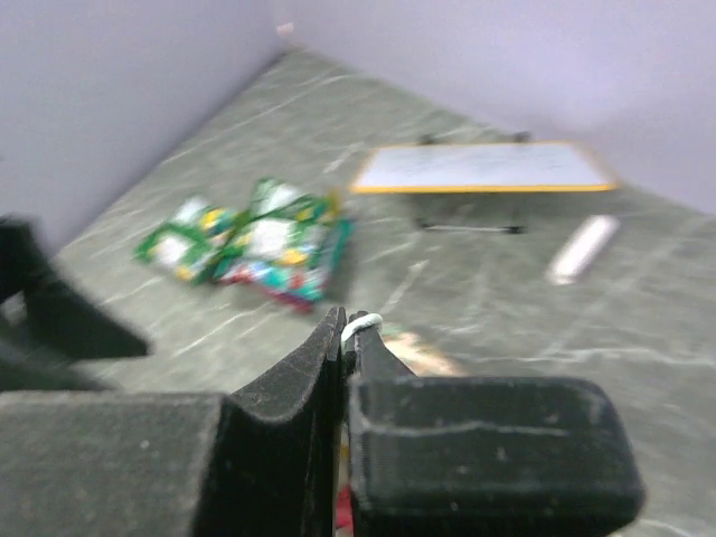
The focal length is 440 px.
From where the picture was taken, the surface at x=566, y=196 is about 638 mm away.
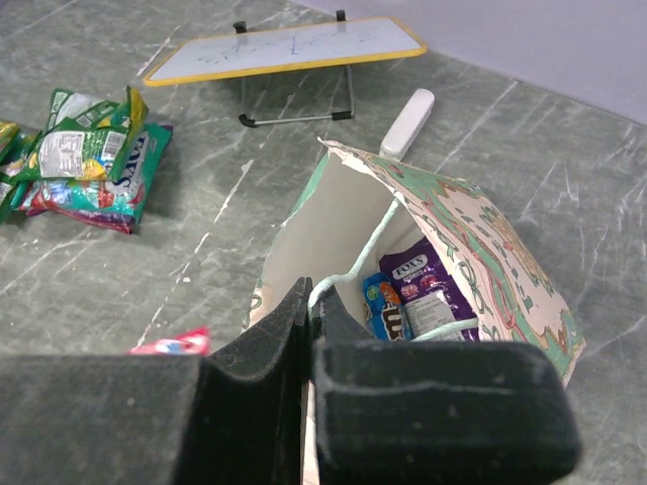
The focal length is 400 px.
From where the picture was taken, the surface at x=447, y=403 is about 41 mm away.
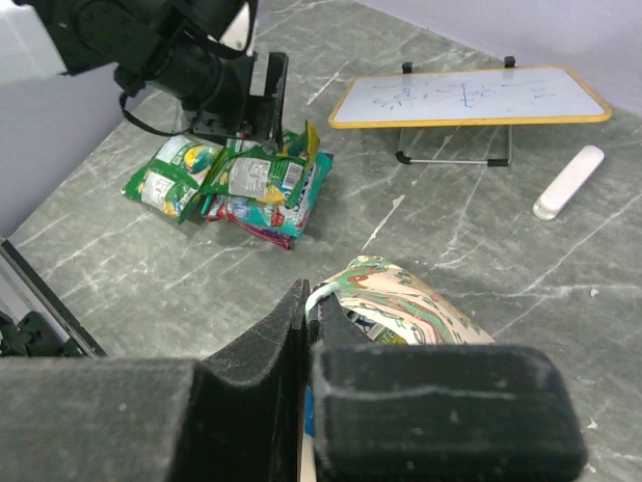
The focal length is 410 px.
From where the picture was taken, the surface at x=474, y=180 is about 554 mm away.
